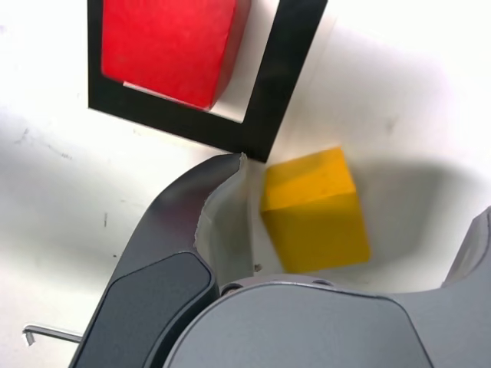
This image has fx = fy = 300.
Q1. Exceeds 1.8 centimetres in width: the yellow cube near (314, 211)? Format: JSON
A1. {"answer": true}

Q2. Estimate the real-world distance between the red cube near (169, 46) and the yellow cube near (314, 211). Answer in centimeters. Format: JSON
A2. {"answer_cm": 8.2}

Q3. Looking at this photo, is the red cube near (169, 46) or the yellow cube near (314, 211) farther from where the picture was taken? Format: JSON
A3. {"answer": "yellow cube"}

